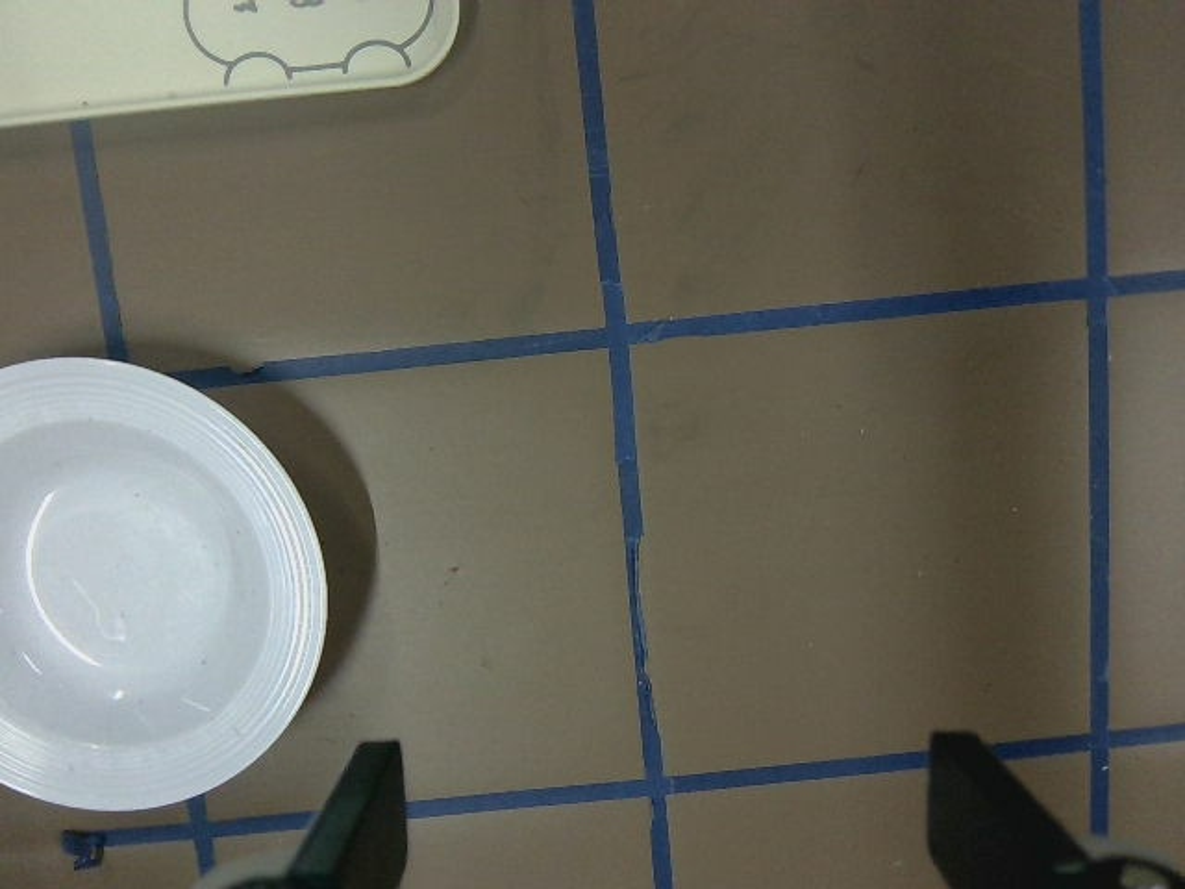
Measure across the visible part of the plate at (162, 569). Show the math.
Actual size ≈ 21.2 cm
Edges: (162, 376), (162, 804)
Size in pixels = 804 − 376 = 428 px
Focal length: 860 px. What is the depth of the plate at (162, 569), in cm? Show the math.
Distance from the camera = focal length × actual size ÷ size in pixels = 860 × 21.2 ÷ 428 = 42.6 cm
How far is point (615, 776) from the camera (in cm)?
45.7
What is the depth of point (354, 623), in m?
0.442
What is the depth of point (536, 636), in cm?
44.5
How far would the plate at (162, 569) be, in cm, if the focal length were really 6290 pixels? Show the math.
Distance from the camera = focal length × actual size ÷ size in pixels = 6290 × 21.2 ÷ 428 = 311.6 cm
